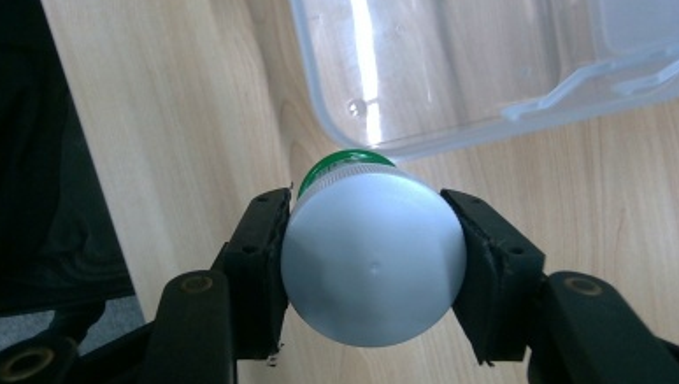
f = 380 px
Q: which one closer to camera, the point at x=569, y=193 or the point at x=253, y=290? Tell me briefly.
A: The closer one is the point at x=253, y=290.
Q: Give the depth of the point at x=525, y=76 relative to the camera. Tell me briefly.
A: It's 10.6 in away.
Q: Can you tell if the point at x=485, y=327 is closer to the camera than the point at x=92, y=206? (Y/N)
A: Y
